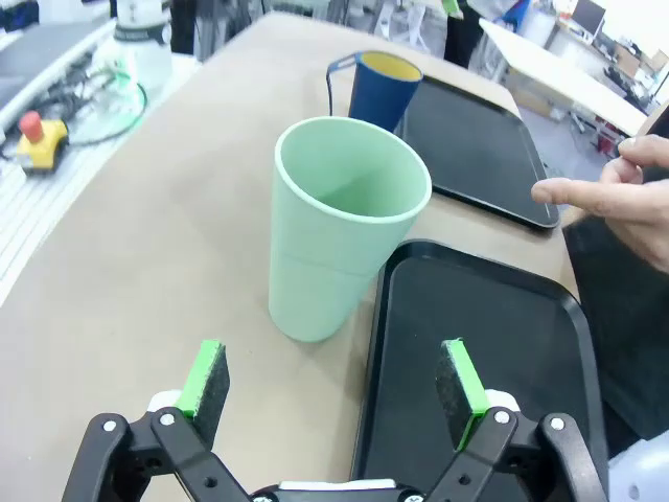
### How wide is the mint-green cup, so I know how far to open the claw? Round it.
3 in.

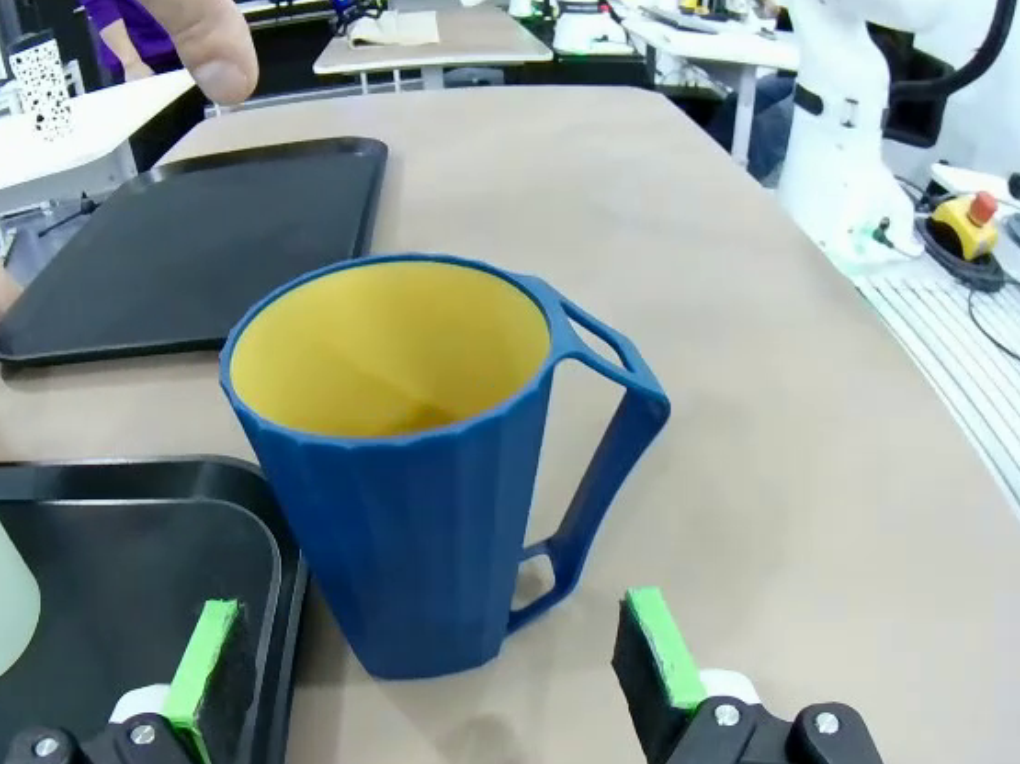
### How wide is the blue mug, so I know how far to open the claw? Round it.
4 in.

